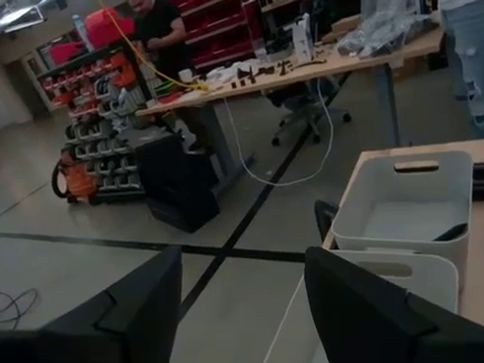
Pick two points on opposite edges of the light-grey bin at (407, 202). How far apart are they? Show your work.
Physical size: about 15.7 cm
Edges: (349, 188), (469, 215)
Size in the image = sqrt((469 - 349)^2 + (215 - 188)^2) = 123 px
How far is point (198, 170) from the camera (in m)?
2.258
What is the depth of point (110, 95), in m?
2.493
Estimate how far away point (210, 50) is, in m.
4.520
